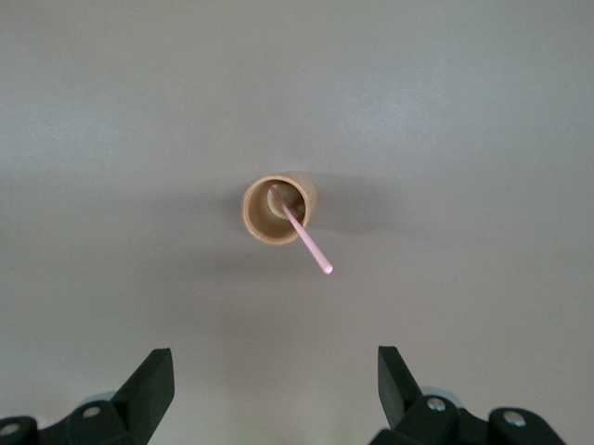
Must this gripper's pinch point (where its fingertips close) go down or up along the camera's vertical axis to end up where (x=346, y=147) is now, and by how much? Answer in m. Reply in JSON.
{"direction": "up", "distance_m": 0.168}

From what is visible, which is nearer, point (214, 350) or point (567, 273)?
point (567, 273)

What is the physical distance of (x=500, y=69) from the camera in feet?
1.541

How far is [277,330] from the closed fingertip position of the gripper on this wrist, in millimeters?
437

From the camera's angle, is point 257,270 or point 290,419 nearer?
point 257,270

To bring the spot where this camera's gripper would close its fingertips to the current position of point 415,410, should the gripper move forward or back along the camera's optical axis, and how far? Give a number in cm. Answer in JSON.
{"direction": "back", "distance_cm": 6.0}

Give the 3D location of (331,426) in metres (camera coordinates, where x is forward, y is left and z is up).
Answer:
(0.612, -0.056, -0.349)

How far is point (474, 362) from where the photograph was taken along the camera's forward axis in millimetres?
559

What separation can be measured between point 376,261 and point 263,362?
0.256 m

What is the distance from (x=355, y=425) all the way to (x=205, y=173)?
48.5 centimetres

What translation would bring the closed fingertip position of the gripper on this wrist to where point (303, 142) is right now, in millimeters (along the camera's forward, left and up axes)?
(354, -17, 178)

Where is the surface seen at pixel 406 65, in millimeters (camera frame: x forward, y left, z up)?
(482, -144, 214)

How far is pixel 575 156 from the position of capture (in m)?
0.481

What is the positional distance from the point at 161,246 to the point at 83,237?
0.447 ft

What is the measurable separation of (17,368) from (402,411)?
807 mm

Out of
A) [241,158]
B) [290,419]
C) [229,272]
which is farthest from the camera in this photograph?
[290,419]

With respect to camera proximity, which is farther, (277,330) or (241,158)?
(277,330)

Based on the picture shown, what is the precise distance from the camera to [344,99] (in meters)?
0.500

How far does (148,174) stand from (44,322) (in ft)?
1.124

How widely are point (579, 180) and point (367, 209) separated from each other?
29.0 centimetres

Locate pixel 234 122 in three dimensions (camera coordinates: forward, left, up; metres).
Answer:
(0.523, 0.095, 0.148)

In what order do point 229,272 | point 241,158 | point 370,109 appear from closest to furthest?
point 370,109 → point 241,158 → point 229,272

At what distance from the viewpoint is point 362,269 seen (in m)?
0.548

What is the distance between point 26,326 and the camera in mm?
638

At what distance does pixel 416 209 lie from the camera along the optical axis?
52.0 centimetres

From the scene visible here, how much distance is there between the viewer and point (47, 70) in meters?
0.539

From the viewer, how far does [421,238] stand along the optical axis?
1.732 ft
